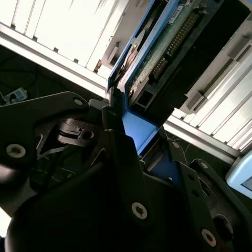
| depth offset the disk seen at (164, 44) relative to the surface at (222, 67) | -0.248 m |
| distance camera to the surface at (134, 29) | 0.338 m |
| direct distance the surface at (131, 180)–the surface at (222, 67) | 0.361 m |
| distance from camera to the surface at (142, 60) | 0.152 m |
